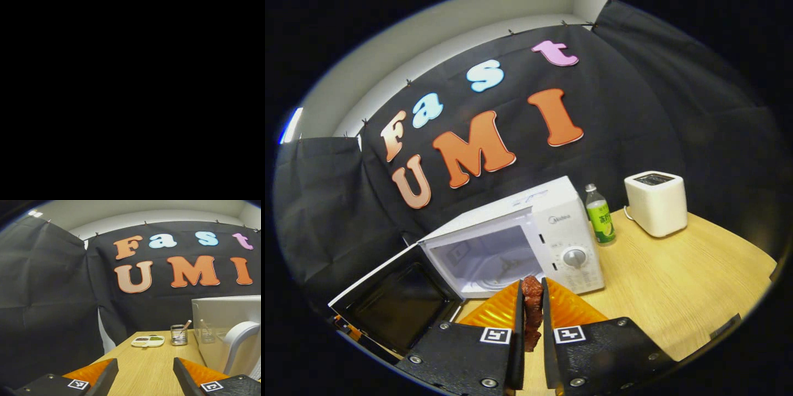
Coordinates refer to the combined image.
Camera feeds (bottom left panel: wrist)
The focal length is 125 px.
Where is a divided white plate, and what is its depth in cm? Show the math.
Position in the image: (148, 340)
Edges: (132, 341), (164, 341)
Apparent span = 164 − 132 = 32 px
Real span ≈ 16.9 cm
Depth = focal length × real span ÷ apparent span = 125 × 16.9 ÷ 32 = 66.0 cm
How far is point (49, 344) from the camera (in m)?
0.624
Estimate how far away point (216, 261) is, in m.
0.816
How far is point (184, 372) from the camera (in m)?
0.106
